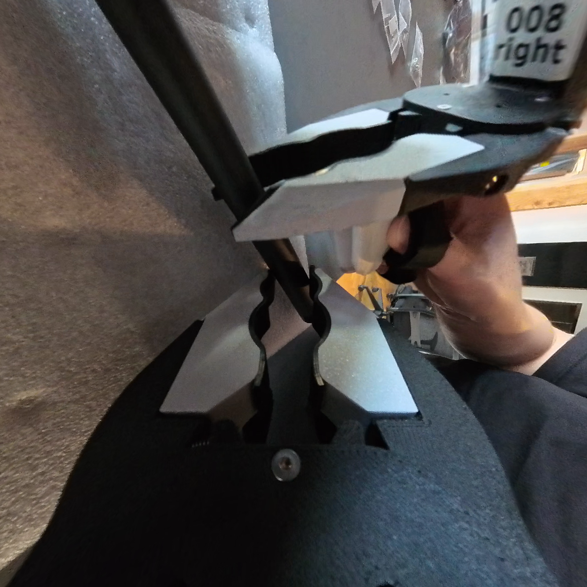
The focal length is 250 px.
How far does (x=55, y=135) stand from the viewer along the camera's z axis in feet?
0.252

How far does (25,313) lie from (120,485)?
62 mm

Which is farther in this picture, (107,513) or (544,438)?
(544,438)

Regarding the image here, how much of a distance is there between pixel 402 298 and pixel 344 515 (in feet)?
8.241

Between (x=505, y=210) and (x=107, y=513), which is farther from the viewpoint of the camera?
(x=505, y=210)

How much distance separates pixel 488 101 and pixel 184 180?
147 millimetres

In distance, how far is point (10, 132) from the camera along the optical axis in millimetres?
70

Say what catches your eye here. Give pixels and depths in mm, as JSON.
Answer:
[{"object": "handle", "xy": [190, 111], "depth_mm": 74}]

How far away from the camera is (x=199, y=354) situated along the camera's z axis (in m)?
0.080

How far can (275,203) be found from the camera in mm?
91

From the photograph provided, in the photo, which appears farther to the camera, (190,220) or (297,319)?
(297,319)

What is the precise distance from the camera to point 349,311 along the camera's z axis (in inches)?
3.88

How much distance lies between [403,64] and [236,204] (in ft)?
1.139

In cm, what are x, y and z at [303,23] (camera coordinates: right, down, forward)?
(0.6, -17.7, 16.2)

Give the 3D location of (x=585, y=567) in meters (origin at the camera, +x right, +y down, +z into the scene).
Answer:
(0.160, 0.150, 0.135)

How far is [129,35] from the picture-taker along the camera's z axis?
6.2 centimetres

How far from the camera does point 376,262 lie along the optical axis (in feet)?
0.438

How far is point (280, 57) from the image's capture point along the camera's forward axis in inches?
5.87
